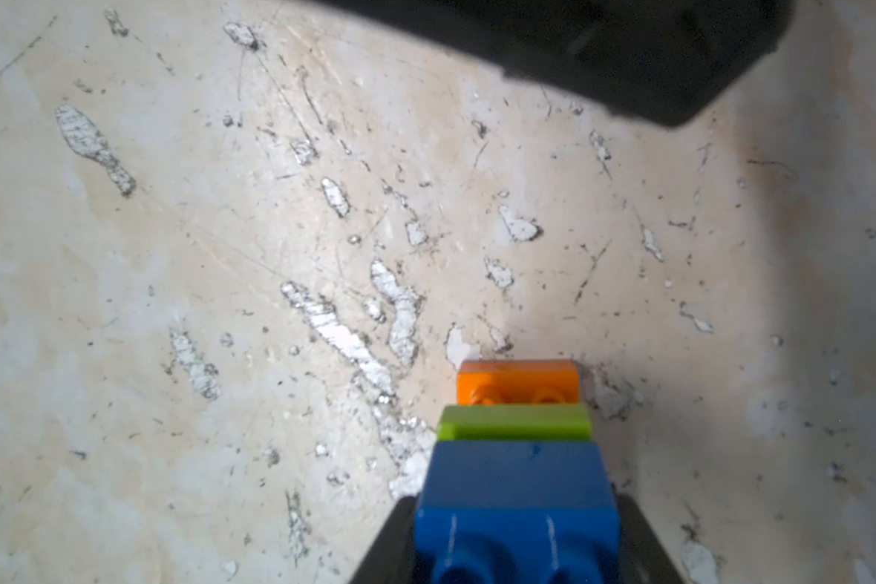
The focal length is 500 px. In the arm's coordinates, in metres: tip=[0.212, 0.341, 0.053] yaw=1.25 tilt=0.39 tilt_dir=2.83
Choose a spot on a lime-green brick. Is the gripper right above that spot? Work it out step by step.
Lime-green brick: pixel (496, 427)
Spot straight below the gripper: (501, 524)
Offset right in the picture ≈ -0.001 m
Offset up in the picture ≈ 0.016 m
Picture right, in the arm's axes = (cos(yaw), sin(yaw)) = (cos(1.25), sin(1.25)) = (0.315, 0.949)
Picture up, in the arm's axes = (-sin(yaw), cos(yaw)) = (-0.949, 0.315)
Move = offset right * picture right + offset up * picture up = -0.001 * (0.315, 0.949) + 0.016 * (-0.949, 0.315) = (-0.015, 0.004) m
New position = tip + move = (0.212, 0.341) + (-0.015, 0.004) = (0.197, 0.345) m
Length of the move = sqrt((-0.015)^2 + 0.004^2) = 0.016 m
Lined up (within 0.02 m)? 0.016 < 0.02, so yes
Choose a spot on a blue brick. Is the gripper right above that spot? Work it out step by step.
Blue brick: pixel (515, 514)
Spot straight below the gripper: (501, 524)
Offset right in the picture ≈ 0.002 m
Offset up in the picture ≈ 0.014 m
Picture right, in the arm's axes = (cos(yaw), sin(yaw)) = (cos(1.25), sin(1.25)) = (0.315, 0.949)
Picture up, in the arm's axes = (-sin(yaw), cos(yaw)) = (-0.949, 0.315)
Move = offset right * picture right + offset up * picture up = 0.002 * (0.315, 0.949) + 0.014 * (-0.949, 0.315) = (-0.013, 0.006) m
New position = tip + move = (0.212, 0.341) + (-0.013, 0.006) = (0.199, 0.347) m
Length of the move = sqrt((-0.013)^2 + 0.006^2) = 0.014 m
Lined up (within 0.02 m)? 0.014 < 0.02, so yes
